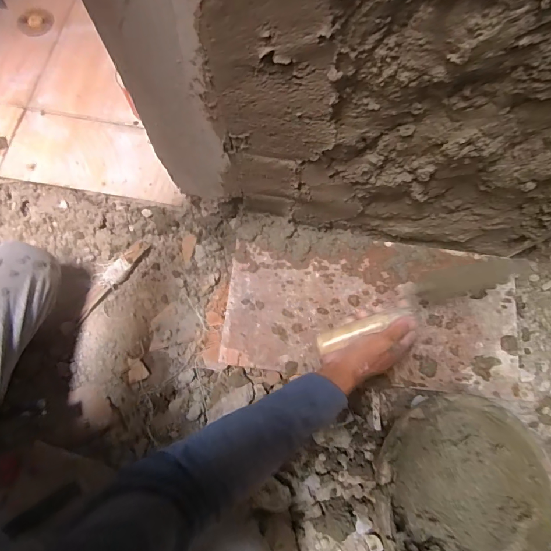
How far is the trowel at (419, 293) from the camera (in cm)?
51.8
